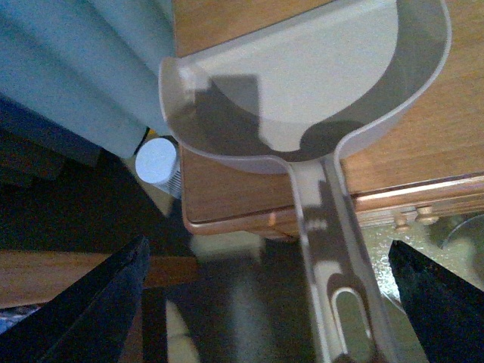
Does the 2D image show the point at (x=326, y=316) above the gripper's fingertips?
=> no
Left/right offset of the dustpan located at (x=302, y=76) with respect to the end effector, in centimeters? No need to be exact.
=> right by 5 cm
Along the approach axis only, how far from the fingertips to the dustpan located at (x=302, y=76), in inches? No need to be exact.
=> around 8 in
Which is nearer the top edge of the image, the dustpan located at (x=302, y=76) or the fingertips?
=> the dustpan located at (x=302, y=76)
